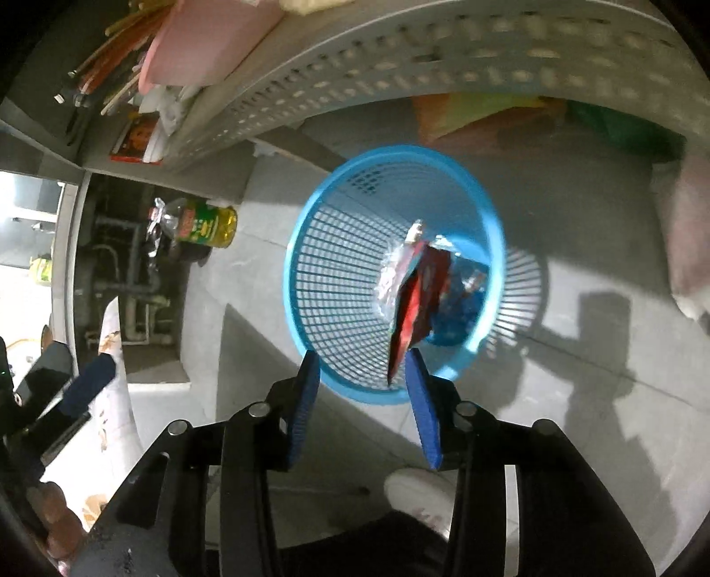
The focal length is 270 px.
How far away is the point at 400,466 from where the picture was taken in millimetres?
439

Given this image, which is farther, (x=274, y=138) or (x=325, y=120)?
(x=325, y=120)

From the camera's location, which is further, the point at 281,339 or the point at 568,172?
the point at 281,339

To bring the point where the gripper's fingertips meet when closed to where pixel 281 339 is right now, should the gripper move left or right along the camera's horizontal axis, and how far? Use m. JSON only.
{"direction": "left", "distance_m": 0.220}

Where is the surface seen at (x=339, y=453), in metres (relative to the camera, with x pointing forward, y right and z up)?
(0.527, -0.053, -0.357)

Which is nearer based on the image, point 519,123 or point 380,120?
point 519,123

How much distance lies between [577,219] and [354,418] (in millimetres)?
539

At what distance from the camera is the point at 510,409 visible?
0.336m

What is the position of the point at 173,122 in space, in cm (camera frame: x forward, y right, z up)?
(43.9, -45.6, 40.9)

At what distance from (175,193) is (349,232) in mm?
826

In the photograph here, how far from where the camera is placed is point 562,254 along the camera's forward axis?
12.36 inches

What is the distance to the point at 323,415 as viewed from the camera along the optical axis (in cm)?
56.8

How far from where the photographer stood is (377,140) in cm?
50.2

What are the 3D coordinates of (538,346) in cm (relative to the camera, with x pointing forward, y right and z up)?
(32.7, 24.9, -7.7)

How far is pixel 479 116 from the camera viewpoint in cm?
31.5

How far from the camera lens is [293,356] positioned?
2.173 ft

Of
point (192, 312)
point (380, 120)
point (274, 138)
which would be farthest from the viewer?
point (192, 312)

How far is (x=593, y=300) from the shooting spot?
0.910 ft

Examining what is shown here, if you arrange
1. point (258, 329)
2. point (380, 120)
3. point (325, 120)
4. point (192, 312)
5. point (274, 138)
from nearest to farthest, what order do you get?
point (274, 138) → point (380, 120) → point (325, 120) → point (258, 329) → point (192, 312)

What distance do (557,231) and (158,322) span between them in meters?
1.767

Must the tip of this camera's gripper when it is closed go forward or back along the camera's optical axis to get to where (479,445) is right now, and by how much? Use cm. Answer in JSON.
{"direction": "back", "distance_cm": 7.0}

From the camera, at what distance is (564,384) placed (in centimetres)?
29.3

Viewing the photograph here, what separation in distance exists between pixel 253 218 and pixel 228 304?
1.058 feet

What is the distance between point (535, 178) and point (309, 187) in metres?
0.561

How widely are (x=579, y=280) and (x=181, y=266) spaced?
165.2 cm

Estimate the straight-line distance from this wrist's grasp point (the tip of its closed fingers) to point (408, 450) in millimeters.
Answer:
406

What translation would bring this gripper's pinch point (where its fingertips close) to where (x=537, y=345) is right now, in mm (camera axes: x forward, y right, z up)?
(199, 247, -39)
